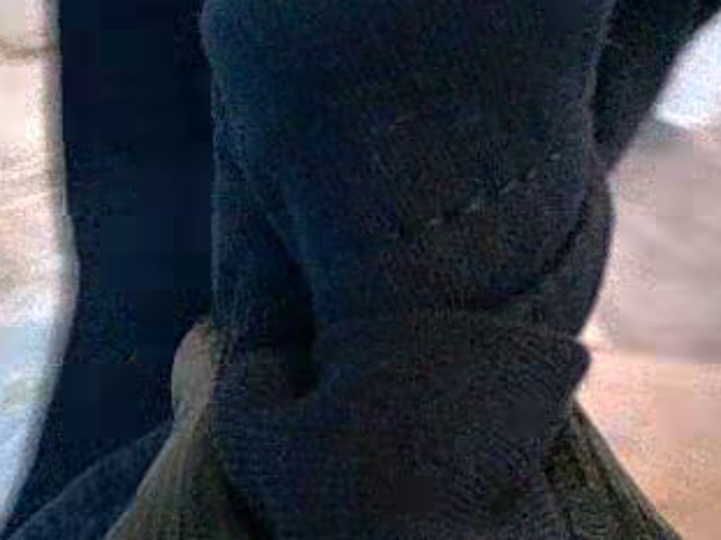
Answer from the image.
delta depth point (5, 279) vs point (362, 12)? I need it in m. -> about 0.733 metres
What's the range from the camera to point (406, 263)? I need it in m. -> about 0.066 metres
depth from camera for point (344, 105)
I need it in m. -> about 0.067 metres
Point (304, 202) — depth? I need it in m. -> about 0.069 metres
